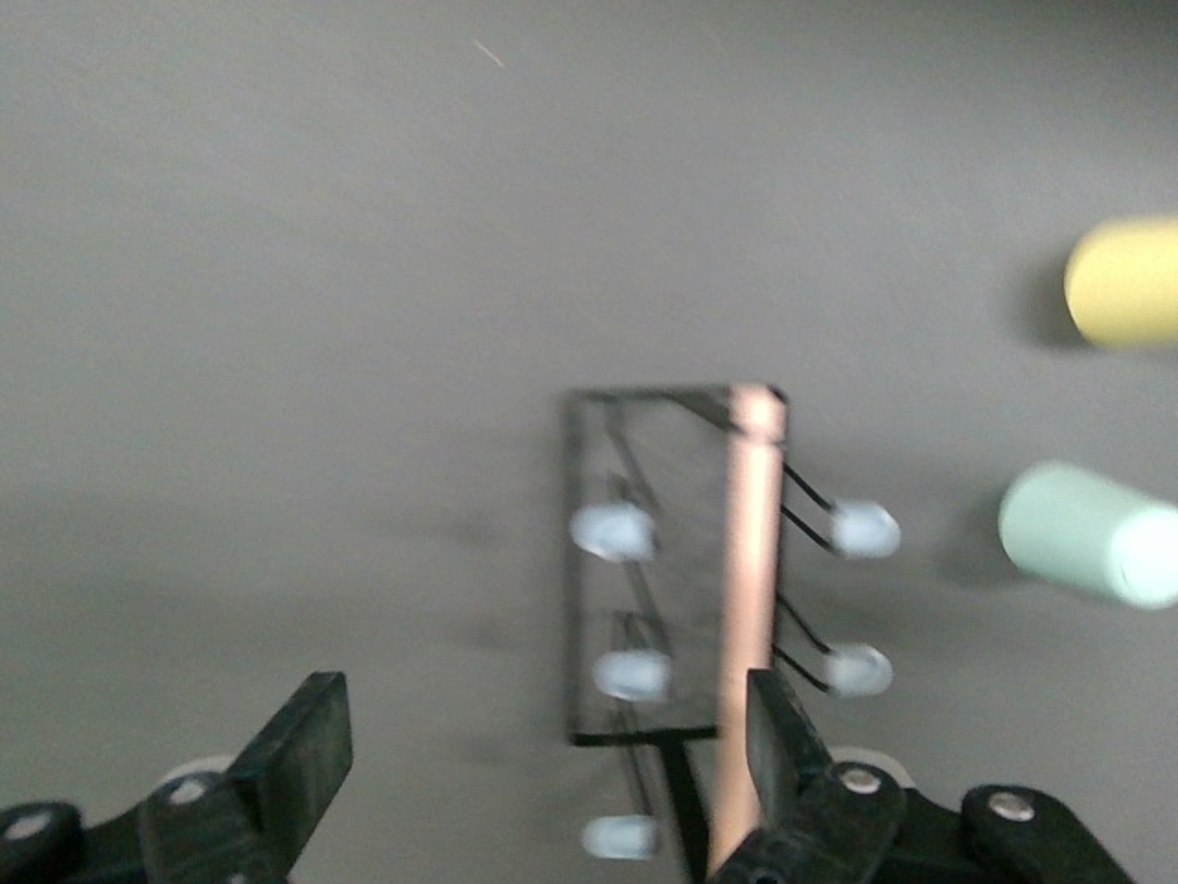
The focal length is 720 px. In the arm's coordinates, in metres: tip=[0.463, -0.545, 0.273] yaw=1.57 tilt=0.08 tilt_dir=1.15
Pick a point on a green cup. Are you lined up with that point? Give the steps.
Green cup: at (1077, 529)
Where the gripper would land: (546, 496)
Error right in the picture: about 0.306 m
Error up in the picture: about -0.019 m
Picture right, in the arm's axes = (cos(yaw), sin(yaw)) = (cos(1.57), sin(1.57)) = (0.001, 1.000)
Picture up, in the arm's axes = (-sin(yaw), cos(yaw)) = (-1.000, 0.001)
Move = error right * picture right + error up * picture up = 0.306 * (0.001, 1.000) + (-0.019) * (-1.000, 0.001) = (0.019, 0.306) m
Goal = tip + move = (0.463, -0.545) + (0.019, 0.306) = (0.482, -0.239) m
Length of the move = sqrt(0.019^2 + 0.306^2) = 0.307 m
Lined up (within 0.02 m)? 0.307 >= 0.02, so no
